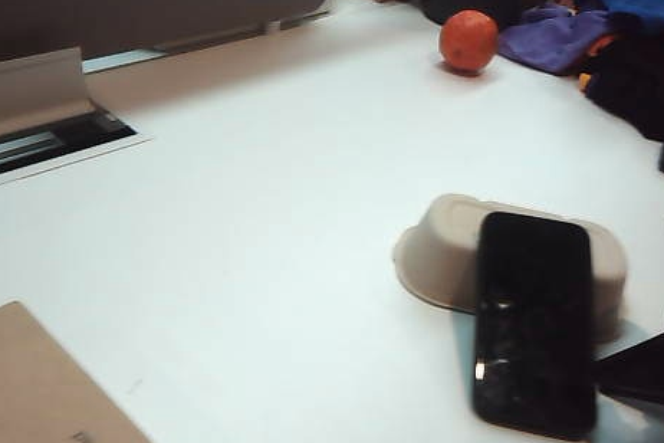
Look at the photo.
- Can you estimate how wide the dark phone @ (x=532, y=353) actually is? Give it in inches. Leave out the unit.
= 3.1
